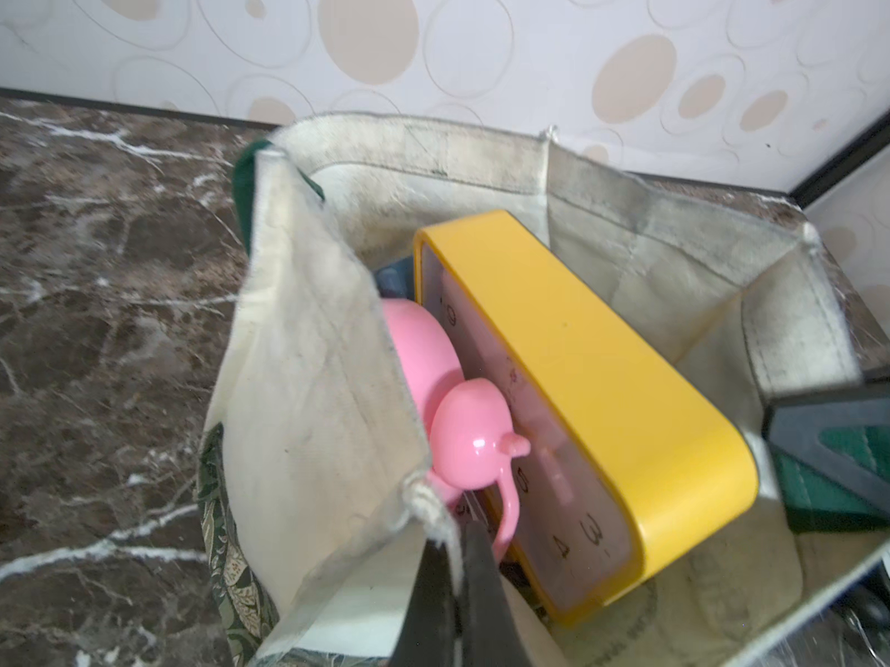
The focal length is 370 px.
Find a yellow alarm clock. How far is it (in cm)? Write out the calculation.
Pixel: (589, 369)
Edge pixels: (470, 218), (667, 565)
Span in pixels = √((667 - 470)² + (565 - 218)²) = 399 px
Actual span ≈ 14.0 cm
Depth = focal length · actual span / span in pixels = 370 · 14.0 / 399 = 13.0 cm
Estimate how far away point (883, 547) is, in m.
0.130
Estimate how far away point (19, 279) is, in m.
0.297
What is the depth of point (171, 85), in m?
0.416
